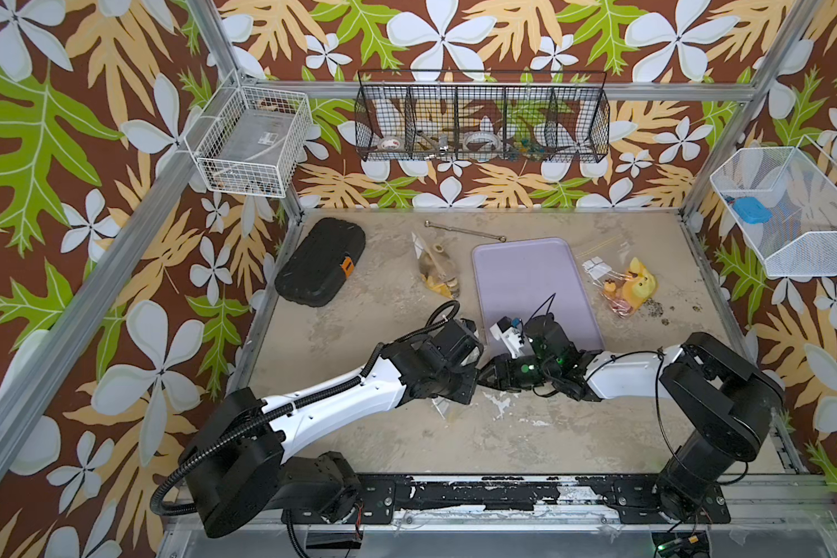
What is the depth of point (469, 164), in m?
1.147
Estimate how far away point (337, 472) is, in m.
0.648
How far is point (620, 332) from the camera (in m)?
0.982
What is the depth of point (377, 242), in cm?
116.2
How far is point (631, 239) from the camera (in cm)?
116.6
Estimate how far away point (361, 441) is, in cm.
82.8
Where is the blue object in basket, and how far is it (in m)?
(750, 209), 0.867 m
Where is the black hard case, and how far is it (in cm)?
(326, 256), 104.8 cm
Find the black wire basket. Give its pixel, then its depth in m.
(459, 116), 0.990 m
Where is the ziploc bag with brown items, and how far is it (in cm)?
(437, 267), 91.9 cm
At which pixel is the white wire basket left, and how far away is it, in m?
(251, 140), 0.871 m
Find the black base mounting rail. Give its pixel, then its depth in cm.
(358, 495), 76.5 cm
